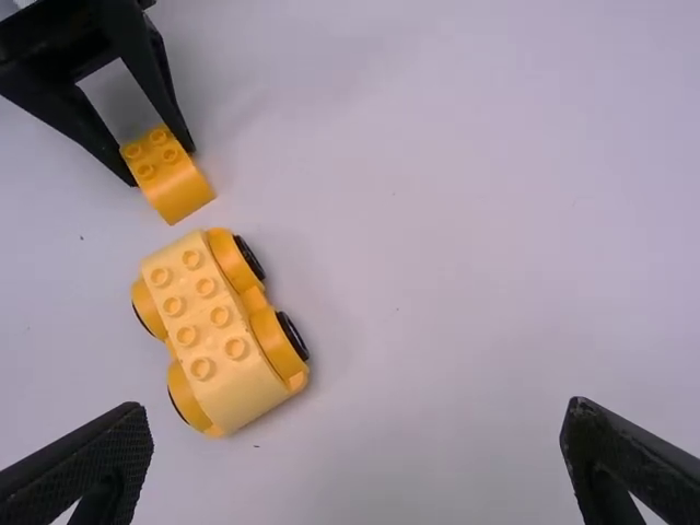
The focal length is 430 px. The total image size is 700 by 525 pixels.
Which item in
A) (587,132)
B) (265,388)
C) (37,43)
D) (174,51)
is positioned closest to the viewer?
(265,388)

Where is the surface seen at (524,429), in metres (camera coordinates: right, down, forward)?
(0.079, 0.074, 0.194)

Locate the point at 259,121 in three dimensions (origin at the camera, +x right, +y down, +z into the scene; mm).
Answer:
(-58, -92, 270)

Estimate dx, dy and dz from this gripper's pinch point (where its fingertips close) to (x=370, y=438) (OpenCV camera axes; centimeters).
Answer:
(0.8, 4.4, 10.4)

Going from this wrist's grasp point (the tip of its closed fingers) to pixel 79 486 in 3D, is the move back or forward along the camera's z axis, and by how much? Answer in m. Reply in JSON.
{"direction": "back", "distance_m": 0.023}

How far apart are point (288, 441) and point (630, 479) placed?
0.16 meters

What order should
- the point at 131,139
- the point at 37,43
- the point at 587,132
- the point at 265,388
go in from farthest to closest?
the point at 131,139, the point at 587,132, the point at 37,43, the point at 265,388

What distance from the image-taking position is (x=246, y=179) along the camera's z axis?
0.26m

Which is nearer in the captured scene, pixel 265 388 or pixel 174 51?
pixel 265 388

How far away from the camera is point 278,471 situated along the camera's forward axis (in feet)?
0.65

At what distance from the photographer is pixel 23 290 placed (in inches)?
9.58

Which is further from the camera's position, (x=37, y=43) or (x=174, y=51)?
(x=174, y=51)

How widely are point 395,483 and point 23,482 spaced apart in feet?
0.53

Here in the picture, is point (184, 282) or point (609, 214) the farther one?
point (609, 214)

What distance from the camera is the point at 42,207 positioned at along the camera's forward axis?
0.26 meters

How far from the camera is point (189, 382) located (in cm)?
17.7

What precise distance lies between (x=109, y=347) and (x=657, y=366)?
0.894ft

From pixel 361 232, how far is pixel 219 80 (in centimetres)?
15.0

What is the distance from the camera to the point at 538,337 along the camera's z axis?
20.7 cm

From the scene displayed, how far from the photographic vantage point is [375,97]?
0.27 meters

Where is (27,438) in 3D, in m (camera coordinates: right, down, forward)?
(-0.162, 0.086, 0.213)

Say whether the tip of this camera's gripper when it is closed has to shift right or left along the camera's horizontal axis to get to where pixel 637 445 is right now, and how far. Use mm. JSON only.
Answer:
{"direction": "right", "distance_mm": 46}

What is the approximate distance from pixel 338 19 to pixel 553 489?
0.31 meters

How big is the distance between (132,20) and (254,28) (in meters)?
0.11

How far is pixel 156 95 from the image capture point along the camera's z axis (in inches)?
9.15

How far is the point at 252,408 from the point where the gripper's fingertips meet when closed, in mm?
103

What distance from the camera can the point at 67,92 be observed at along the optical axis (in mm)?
230
